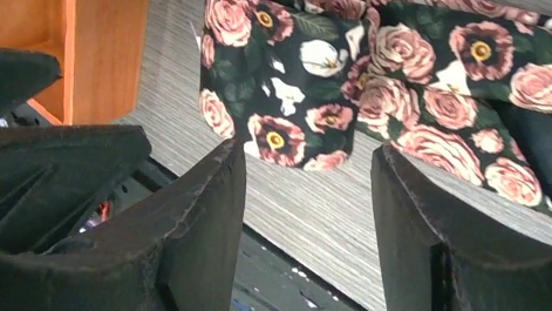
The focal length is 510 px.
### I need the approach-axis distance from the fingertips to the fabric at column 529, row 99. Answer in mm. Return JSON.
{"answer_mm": 31}

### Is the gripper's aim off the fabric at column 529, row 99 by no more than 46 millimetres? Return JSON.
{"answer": false}

